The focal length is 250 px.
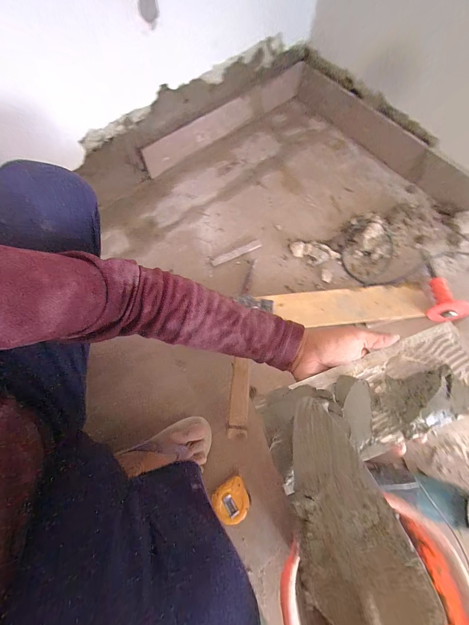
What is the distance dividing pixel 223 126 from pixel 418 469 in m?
0.97

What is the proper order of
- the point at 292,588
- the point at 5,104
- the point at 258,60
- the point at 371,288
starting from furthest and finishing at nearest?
the point at 258,60 > the point at 371,288 > the point at 5,104 > the point at 292,588

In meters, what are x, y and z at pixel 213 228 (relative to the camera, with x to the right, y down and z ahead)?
(-0.057, -0.233, 0.678)

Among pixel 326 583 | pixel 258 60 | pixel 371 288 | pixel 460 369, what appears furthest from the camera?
pixel 258 60

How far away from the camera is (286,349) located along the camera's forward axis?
291 millimetres

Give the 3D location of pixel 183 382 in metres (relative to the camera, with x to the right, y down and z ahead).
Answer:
(-0.114, 0.157, 0.554)

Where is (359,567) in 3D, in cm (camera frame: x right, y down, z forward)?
(9.4, 19.2, 18.5)

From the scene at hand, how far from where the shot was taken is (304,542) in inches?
8.28

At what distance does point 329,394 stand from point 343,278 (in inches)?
18.23

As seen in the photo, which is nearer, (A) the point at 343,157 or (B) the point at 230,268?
(B) the point at 230,268

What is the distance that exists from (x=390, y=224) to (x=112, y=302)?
0.73m

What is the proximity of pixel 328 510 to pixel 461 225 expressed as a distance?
80.5 centimetres

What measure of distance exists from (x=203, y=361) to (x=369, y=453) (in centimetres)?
37.6

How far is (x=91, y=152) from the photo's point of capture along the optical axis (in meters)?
0.58

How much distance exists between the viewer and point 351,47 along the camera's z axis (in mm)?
748

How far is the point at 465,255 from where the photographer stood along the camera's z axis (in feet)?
2.08

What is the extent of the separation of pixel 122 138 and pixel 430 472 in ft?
3.21

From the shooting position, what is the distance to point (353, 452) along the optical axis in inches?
8.00

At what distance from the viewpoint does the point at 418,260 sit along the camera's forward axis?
0.64 metres

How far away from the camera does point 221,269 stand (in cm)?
64.9

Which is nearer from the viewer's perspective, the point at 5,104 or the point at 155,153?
the point at 5,104

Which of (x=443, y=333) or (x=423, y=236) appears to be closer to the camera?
(x=443, y=333)

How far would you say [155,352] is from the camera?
539 millimetres
